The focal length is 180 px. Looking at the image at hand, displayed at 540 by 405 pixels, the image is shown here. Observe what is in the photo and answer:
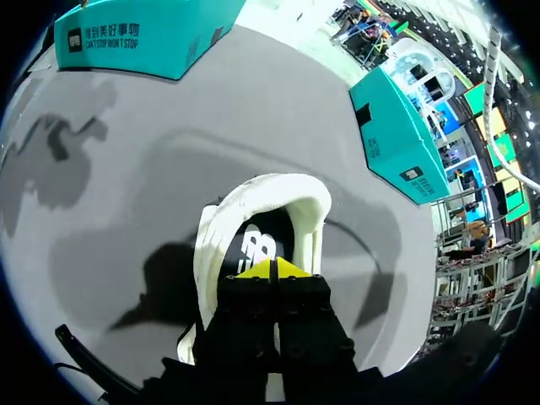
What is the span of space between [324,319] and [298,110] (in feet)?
1.044

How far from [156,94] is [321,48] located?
3887 millimetres

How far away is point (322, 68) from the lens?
0.435 meters

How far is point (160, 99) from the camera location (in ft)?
0.606

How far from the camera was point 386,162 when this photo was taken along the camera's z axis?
0.320 meters

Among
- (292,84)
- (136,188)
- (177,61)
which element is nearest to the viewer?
(136,188)

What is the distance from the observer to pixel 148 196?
0.502ft

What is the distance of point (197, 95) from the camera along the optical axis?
21.3 cm

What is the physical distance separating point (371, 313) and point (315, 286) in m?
0.301

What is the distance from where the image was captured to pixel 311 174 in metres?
0.265

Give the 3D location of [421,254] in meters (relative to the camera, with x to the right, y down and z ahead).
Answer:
(0.488, 0.198, 0.416)

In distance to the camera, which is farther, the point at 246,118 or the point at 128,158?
the point at 246,118

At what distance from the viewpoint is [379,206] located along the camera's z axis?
0.335 metres

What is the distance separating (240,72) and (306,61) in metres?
0.264

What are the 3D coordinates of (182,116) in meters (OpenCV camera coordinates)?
(-0.118, -0.102, 0.195)

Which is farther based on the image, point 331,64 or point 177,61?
point 331,64

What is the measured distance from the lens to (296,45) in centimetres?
214.0

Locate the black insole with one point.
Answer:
[256, 244]
